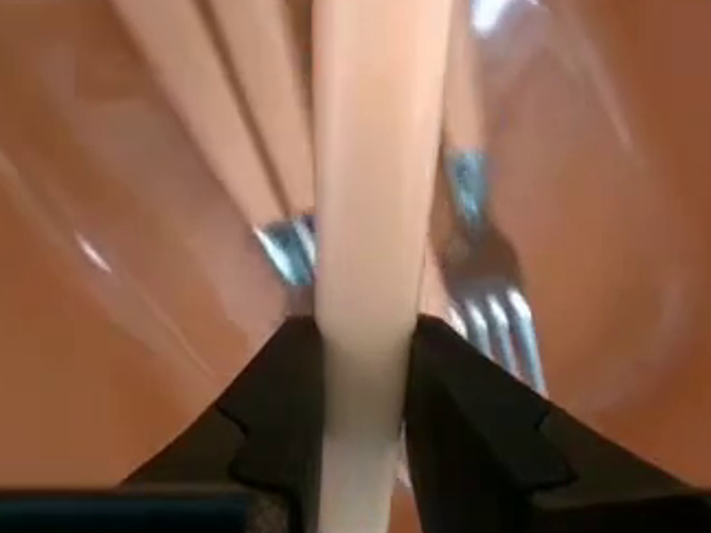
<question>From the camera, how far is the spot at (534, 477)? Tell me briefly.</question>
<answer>The camera is separated from the spot at (534, 477) by 6.4 cm.</answer>
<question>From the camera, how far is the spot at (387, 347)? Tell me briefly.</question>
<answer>The camera is separated from the spot at (387, 347) by 9.6 cm.</answer>
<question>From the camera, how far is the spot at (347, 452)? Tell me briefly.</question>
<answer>The camera is separated from the spot at (347, 452) by 10.1 cm.</answer>
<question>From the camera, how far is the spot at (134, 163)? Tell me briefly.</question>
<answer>The camera is separated from the spot at (134, 163) by 18.1 cm.</answer>
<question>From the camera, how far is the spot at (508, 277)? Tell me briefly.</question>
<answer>The camera is separated from the spot at (508, 277) by 21.8 cm.</answer>
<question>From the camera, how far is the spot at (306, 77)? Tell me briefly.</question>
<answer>The camera is separated from the spot at (306, 77) by 17.6 cm.</answer>
